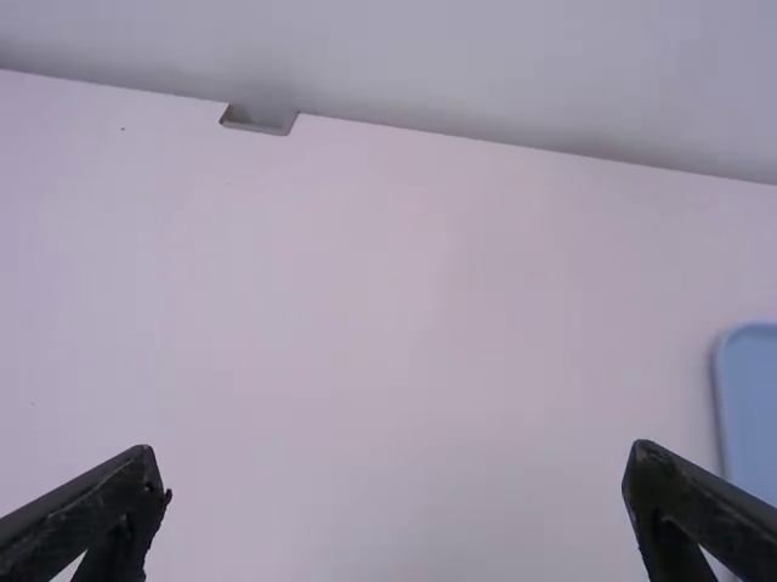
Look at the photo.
Query: Going 9.1cm along the direction the fingers point: short of the blue tray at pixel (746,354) still?
Result: yes
Query: How far left or right of the fingertips is the blue tray, in cm?
Result: Approximately 21.9cm to the right.
